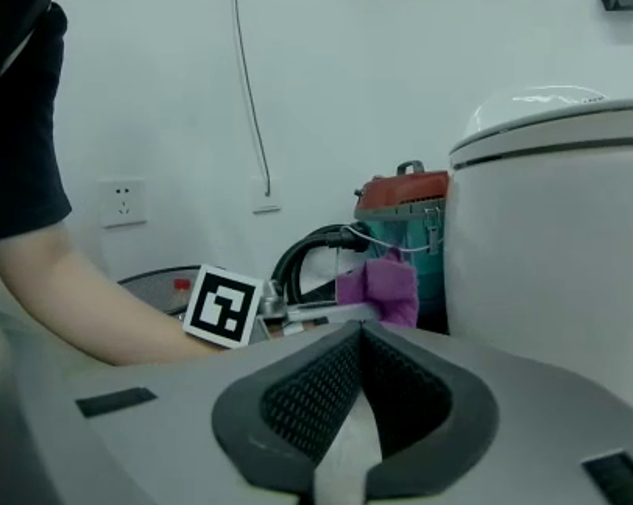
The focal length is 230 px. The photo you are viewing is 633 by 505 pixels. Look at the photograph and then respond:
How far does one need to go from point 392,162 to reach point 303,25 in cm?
66.8

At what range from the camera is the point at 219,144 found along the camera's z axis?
0.548 m

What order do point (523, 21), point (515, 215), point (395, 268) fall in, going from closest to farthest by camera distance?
point (515, 215) → point (395, 268) → point (523, 21)

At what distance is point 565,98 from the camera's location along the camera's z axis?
27.1 centimetres

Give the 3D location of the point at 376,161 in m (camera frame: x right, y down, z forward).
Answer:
(0.267, -0.411, 0.985)

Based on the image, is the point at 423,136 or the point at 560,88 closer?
the point at 560,88

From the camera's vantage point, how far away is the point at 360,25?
0.794 metres

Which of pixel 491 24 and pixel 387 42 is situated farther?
pixel 387 42

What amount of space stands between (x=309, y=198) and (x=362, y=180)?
30.1cm

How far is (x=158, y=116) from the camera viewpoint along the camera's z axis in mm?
441

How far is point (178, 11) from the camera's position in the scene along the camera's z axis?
377mm

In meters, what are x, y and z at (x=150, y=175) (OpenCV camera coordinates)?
(-0.372, -0.151, 0.462)

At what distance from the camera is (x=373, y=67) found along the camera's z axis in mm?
854

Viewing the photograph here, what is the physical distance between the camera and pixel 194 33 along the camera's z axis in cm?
42.3

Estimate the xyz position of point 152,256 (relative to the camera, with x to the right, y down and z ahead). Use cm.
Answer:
(-36.9, 2.1, 49.9)

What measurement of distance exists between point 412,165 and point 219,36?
67.4cm

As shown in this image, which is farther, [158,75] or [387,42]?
[387,42]

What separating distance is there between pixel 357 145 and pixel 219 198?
598 mm

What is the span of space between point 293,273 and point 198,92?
545 millimetres

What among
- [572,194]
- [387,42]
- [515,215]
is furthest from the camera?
[387,42]

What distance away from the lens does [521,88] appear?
0.341m

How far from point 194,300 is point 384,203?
502 millimetres

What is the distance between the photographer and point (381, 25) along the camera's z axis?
0.756 m
